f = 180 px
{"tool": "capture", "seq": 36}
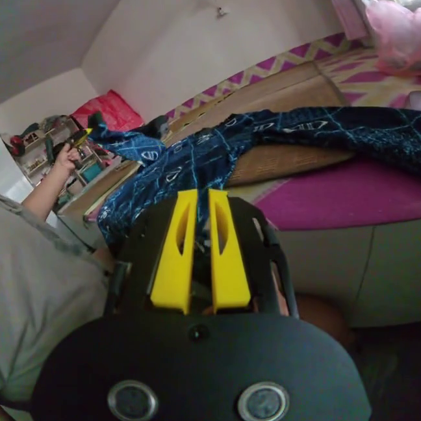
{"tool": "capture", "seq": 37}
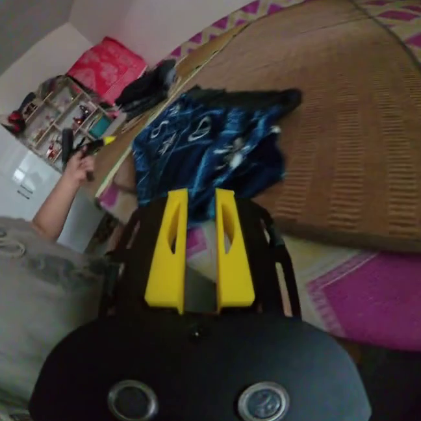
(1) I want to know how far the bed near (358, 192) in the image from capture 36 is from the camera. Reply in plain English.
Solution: 207 millimeters from the camera.
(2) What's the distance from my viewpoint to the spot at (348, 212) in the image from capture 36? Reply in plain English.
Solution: Roughly 200 millimeters.
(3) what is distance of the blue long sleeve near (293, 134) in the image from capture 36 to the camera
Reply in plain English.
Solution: It's about 359 millimeters away.
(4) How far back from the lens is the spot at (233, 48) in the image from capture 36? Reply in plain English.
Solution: Approximately 1911 millimeters.
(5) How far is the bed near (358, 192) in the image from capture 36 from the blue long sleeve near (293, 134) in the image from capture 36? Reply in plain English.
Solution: It's about 209 millimeters.
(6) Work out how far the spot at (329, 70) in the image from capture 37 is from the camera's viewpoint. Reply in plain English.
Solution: Looks like 324 millimeters.
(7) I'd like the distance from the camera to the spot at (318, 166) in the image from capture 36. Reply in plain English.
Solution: Roughly 266 millimeters.
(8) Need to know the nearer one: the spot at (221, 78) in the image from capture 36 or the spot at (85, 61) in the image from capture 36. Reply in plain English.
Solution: It's the spot at (221, 78) in the image from capture 36.
